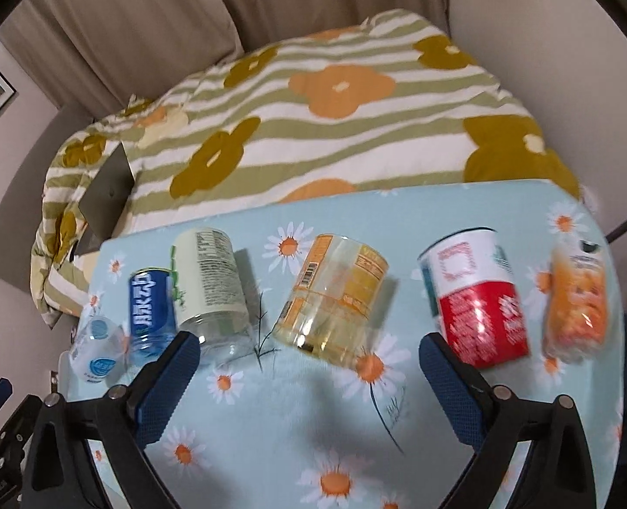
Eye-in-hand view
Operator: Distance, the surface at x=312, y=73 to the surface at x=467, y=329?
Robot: About 80.6 cm.
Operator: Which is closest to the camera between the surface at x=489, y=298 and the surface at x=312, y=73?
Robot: The surface at x=489, y=298 sits closer.
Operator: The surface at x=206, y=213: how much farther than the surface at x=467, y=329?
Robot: My estimate is 41.1 cm.
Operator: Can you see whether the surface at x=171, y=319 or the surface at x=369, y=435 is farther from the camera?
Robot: The surface at x=171, y=319 is the farther one.
